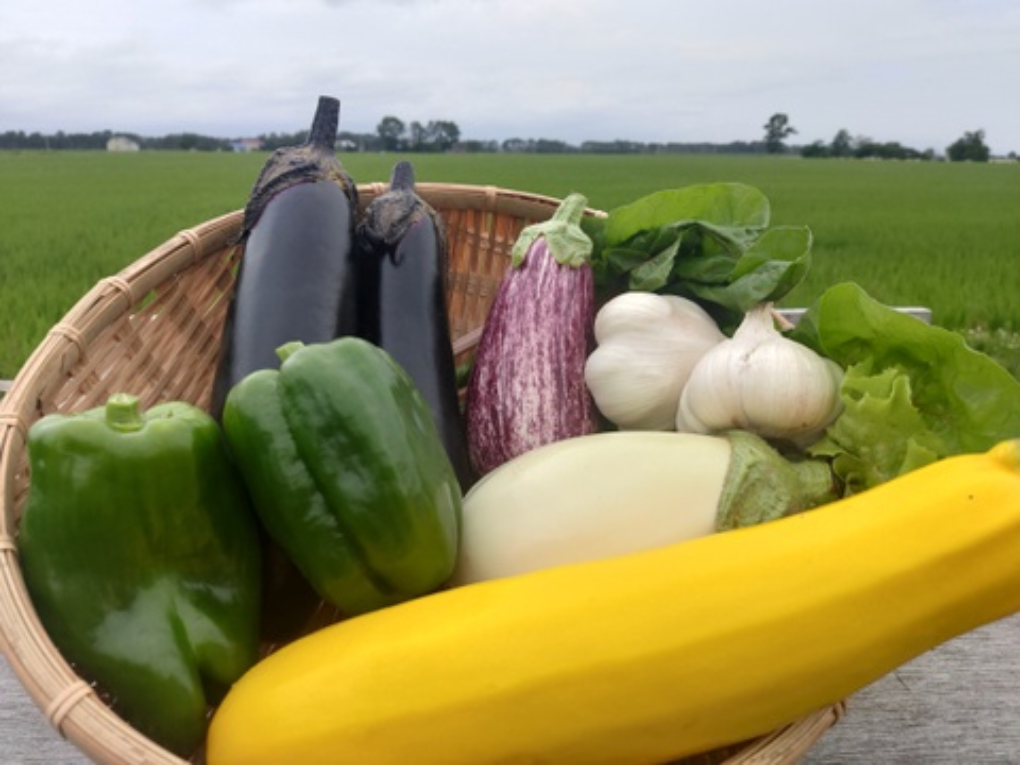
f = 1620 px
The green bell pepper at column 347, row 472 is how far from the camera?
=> 55.9 centimeters
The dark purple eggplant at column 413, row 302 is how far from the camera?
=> 69.0 centimeters
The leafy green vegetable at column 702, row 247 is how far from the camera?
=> 72.2 centimeters
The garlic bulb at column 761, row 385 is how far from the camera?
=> 61.8 centimeters
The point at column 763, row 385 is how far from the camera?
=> 61.8 centimeters
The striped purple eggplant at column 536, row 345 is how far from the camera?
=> 68.3 centimeters
